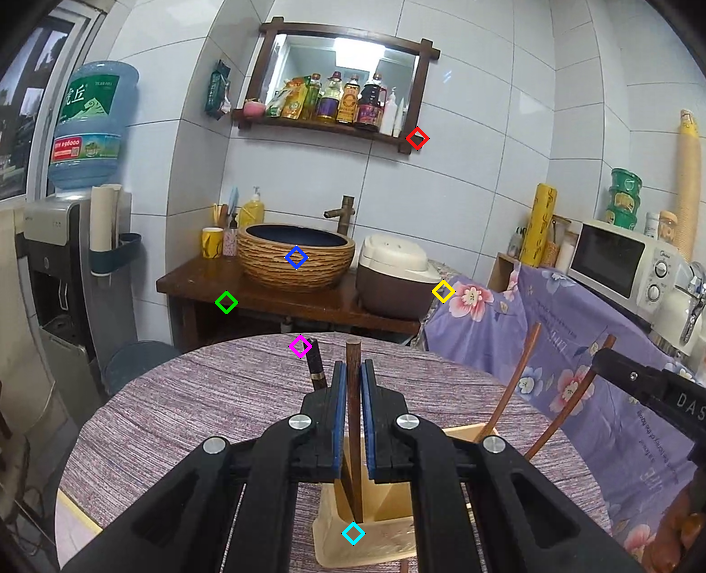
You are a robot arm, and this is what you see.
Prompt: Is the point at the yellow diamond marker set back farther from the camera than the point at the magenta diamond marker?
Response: Yes

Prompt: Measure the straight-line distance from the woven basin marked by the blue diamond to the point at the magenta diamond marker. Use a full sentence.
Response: The distance of the woven basin marked by the blue diamond from the point at the magenta diamond marker is about 10.7 inches.

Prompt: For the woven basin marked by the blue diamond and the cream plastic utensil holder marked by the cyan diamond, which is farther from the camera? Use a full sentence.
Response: Out of the woven basin marked by the blue diamond and the cream plastic utensil holder marked by the cyan diamond, the one further from the camera is the woven basin.

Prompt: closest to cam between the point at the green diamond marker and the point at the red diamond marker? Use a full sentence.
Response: In the comparison between the point at the green diamond marker and the point at the red diamond marker, the closer to the camera is the point at the green diamond marker.

